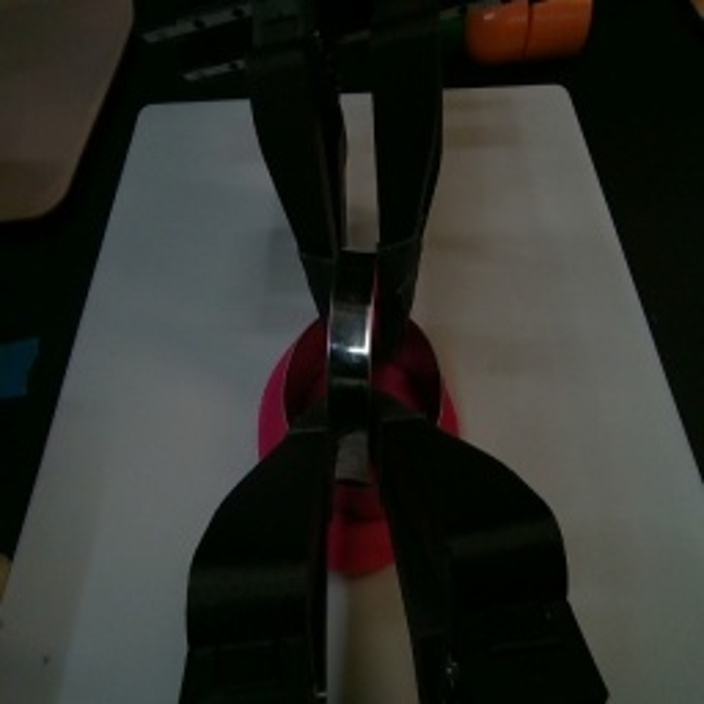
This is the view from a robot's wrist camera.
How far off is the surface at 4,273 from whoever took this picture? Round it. Roughly 0.20m.
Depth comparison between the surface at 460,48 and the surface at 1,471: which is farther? The surface at 460,48.
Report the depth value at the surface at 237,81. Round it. Roughly 0.25m.
